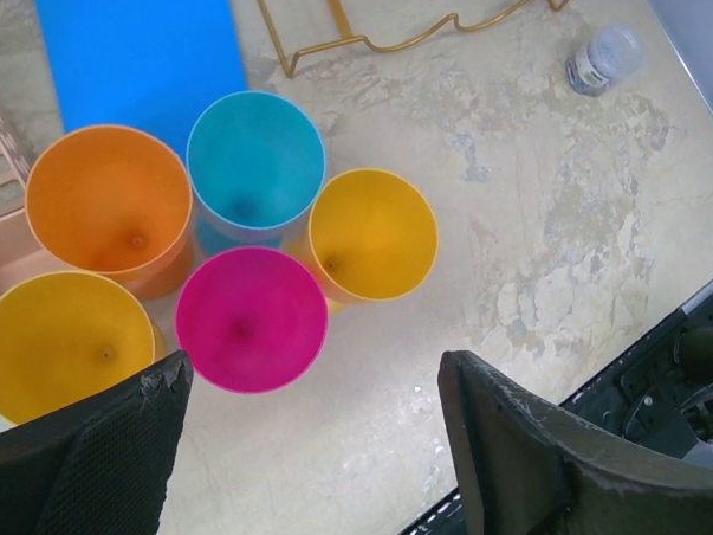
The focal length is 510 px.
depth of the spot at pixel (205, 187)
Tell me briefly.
In this image, the depth of the spot at pixel (205, 187) is roughly 13.6 inches.
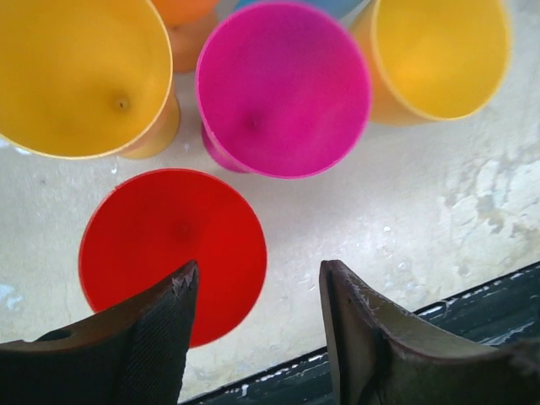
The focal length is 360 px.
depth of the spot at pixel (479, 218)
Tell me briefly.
In this image, the depth of the spot at pixel (479, 218) is roughly 15.3 inches.
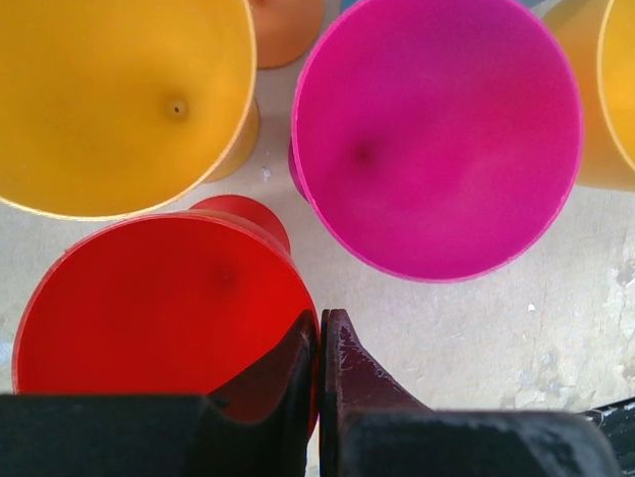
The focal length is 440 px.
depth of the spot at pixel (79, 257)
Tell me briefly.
In this image, the depth of the spot at pixel (79, 257) is roughly 5.0 inches.
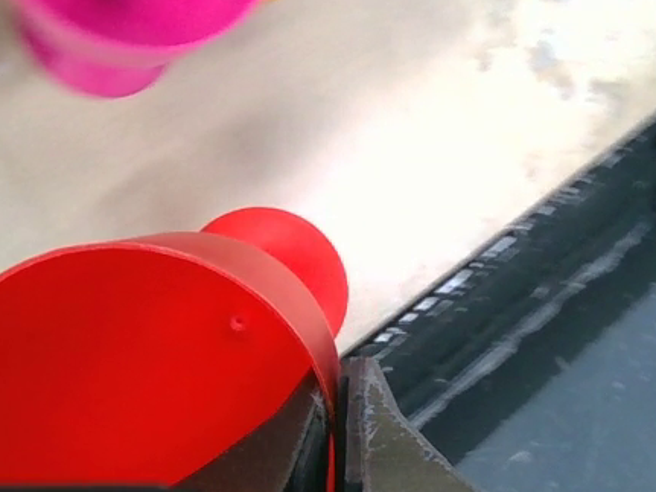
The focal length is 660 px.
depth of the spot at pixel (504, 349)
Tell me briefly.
In this image, the depth of the spot at pixel (504, 349) is roughly 17.3 inches.
